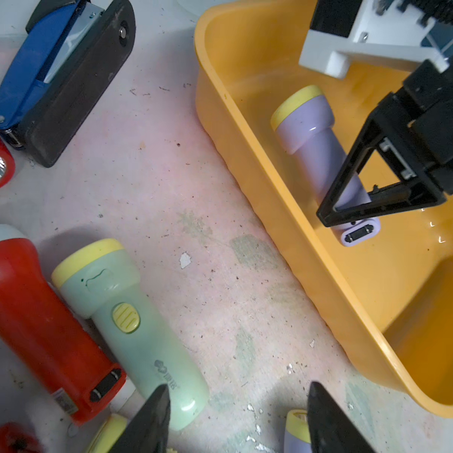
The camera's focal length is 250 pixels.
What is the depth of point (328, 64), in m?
0.17
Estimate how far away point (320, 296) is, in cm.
21.8
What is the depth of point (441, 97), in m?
0.13
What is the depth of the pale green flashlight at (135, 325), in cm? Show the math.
Physical span ≈ 12.1 cm
Edges: (76, 251), (202, 409)
Span in pixels = sqrt((202 - 76)^2 + (409 - 251)^2) = 202 px
Distance from the camera = focal length * physical span / span in pixels = 250 * 12.1 / 202 = 15.0 cm
